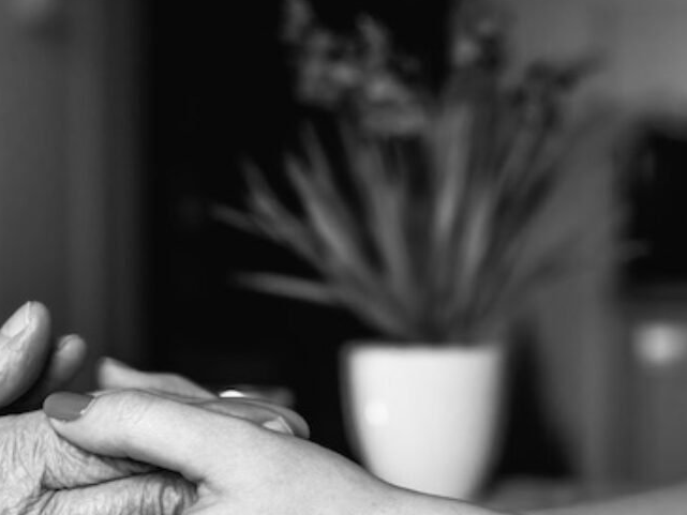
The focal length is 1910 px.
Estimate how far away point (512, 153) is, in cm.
114.3
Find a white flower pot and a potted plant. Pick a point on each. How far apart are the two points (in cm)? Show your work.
White flower pot: at (424, 413), depth ≈ 111.4 cm
Potted plant: at (418, 225), depth ≈ 118.5 cm
Difference across the image ≈ 11.6 cm
Depth difference = 118.5 - 111.4 = 7.1 cm
Total distance = sqrt(difference across the image^2 + depth difference^2) = sqrt(11.6^2 + 7.1^2) = 13.6 cm
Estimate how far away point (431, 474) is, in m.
1.12
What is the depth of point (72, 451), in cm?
71.8
